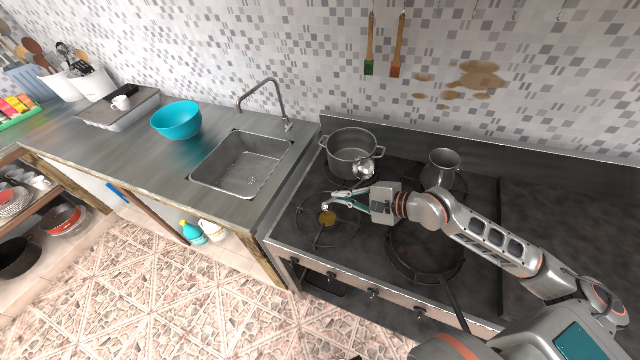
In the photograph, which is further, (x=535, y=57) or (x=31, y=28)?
(x=31, y=28)

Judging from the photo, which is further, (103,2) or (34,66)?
(34,66)

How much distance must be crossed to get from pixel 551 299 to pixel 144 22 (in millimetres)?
1966

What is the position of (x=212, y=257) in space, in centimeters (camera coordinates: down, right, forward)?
(58.2, -80.7, 183.1)

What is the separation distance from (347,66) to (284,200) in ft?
2.236

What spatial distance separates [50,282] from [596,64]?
3340 mm

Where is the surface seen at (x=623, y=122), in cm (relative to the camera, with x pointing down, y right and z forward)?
(-18.8, 99.0, 79.6)

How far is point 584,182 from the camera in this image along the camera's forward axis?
0.916 meters

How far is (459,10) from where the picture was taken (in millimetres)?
755

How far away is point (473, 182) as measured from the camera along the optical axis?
1.049 metres

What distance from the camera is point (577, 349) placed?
35.0 centimetres

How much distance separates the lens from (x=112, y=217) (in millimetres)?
2194

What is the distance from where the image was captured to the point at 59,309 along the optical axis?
1761mm

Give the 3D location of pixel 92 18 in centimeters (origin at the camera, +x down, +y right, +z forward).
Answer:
(-96.2, -135.5, 145.4)

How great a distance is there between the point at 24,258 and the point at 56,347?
29.66 inches

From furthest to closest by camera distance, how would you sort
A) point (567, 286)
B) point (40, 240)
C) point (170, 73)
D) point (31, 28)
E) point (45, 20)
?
point (40, 240) → point (31, 28) → point (45, 20) → point (170, 73) → point (567, 286)

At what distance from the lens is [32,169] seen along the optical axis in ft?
6.447

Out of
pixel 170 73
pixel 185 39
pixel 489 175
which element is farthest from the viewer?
pixel 170 73

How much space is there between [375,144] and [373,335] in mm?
1168

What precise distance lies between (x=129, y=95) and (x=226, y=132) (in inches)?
31.63

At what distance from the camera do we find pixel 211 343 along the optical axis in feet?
4.989

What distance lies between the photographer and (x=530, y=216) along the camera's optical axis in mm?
883

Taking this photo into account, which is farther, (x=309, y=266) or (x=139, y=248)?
(x=139, y=248)
